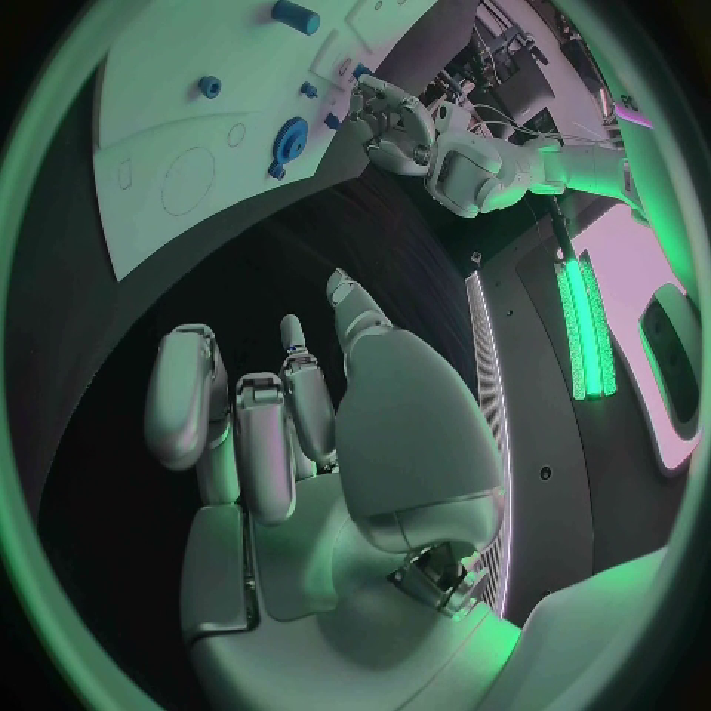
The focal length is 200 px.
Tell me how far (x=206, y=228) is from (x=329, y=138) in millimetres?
267

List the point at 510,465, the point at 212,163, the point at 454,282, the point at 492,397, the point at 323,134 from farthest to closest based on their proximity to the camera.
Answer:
the point at 454,282 > the point at 492,397 > the point at 510,465 > the point at 323,134 > the point at 212,163

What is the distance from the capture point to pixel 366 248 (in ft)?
3.94

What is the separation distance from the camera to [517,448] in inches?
41.86

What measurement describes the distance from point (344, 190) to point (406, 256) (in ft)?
2.15

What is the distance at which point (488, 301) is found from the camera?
2027mm

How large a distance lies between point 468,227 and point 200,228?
2.94 metres

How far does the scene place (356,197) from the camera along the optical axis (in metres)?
1.34

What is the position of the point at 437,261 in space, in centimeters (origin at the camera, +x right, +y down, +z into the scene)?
(99.1, -85.6, 204.8)

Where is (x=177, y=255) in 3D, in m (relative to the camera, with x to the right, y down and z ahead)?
(-0.223, -0.103, 0.187)

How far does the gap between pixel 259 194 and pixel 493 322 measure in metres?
2.28

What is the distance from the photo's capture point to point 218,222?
9.09 inches

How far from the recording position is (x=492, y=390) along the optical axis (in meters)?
1.46

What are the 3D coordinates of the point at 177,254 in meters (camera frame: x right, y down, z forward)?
(-0.221, -0.104, 0.186)

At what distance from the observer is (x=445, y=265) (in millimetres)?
2198

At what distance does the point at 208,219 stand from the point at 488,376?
200.1cm

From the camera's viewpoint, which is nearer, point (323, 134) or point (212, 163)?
point (212, 163)

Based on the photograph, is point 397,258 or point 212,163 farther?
point 397,258

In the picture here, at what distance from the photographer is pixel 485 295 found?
2109 mm

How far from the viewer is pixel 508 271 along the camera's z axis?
1.90 metres

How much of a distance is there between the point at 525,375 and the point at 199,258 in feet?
6.38

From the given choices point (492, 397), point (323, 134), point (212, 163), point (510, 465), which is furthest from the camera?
point (492, 397)

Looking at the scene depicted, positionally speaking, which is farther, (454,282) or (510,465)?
(454,282)
